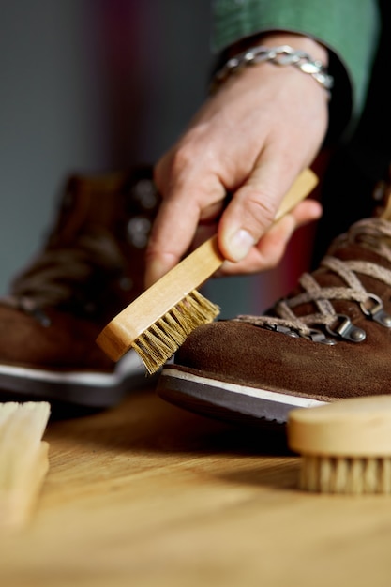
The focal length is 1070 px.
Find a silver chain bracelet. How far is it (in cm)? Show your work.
Pixel: (277, 59)
Opposite edges: (218, 69), (323, 66)
Span in pixels = √((323 − 218)² + (69 − 66)²) = 105 px
True span ≈ 6.8 cm
Depth = focal length × true span ÷ span in pixels = 1070 × 6.8 ÷ 105 = 69.3 cm
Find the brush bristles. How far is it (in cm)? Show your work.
Pixel: (173, 330)
Opposite edges: (142, 359), (208, 300)
Span in pixels = √((208 − 142)² + (359 − 300)²) = 89 px
True span ≈ 4.9 cm
Depth = focal length × true span ÷ span in pixels = 1070 × 4.9 ÷ 89 = 58.9 cm
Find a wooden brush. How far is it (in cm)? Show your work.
Pixel: (177, 300)
Opposite edges: (113, 360), (314, 174)
Span in pixels = √((314 − 113)² + (360 − 174)²) = 274 px
True span ≈ 14.8 cm
Depth = focal length × true span ÷ span in pixels = 1070 × 14.8 ÷ 274 = 57.8 cm
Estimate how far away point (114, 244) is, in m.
0.845
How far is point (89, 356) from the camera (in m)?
0.734
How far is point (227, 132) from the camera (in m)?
0.650
